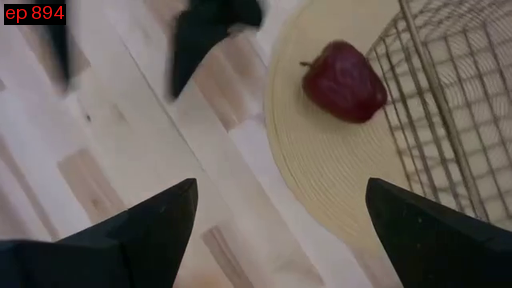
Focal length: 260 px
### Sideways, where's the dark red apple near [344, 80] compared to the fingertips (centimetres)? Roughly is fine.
7 cm right

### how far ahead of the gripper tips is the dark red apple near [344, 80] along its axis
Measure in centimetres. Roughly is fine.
roughly 16 cm

